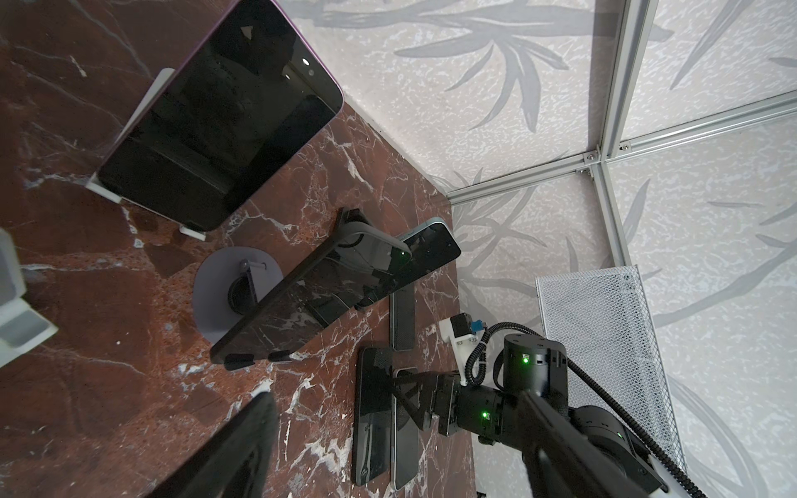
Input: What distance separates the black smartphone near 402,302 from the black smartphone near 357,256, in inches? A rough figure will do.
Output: 13 inches
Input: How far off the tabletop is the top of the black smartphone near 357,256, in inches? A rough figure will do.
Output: 6 inches
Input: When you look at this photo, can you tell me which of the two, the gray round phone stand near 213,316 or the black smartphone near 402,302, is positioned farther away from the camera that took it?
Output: The black smartphone
